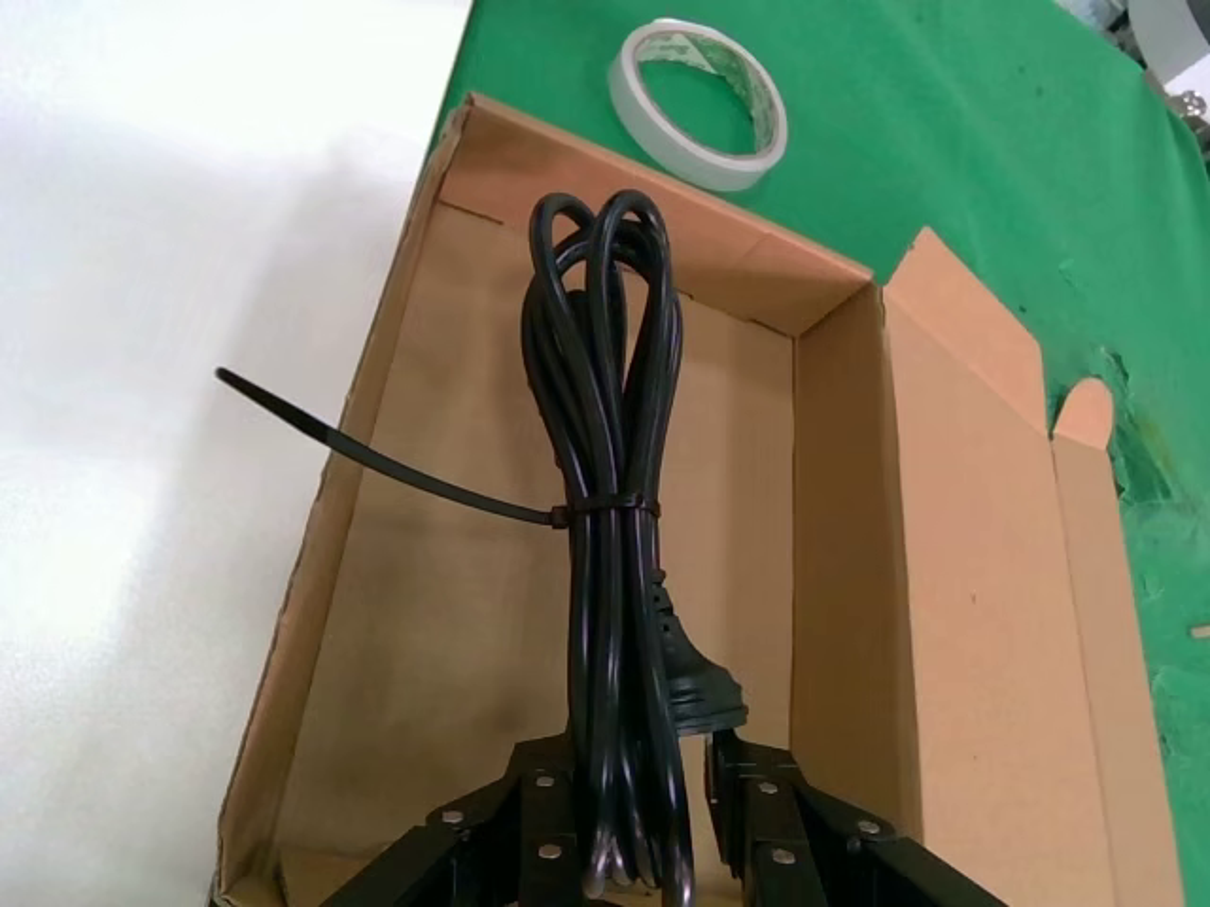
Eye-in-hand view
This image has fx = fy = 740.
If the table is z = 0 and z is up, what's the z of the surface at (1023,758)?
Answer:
23 millimetres
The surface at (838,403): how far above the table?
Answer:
22 millimetres
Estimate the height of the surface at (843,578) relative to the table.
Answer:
21 millimetres
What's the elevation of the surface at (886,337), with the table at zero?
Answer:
45 millimetres
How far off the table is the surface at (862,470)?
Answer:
32 millimetres
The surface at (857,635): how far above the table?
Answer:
27 millimetres
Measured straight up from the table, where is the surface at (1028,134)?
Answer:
0 millimetres
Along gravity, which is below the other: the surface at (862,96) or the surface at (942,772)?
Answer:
the surface at (862,96)
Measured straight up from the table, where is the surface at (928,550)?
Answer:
42 millimetres
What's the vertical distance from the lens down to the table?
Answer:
231 millimetres
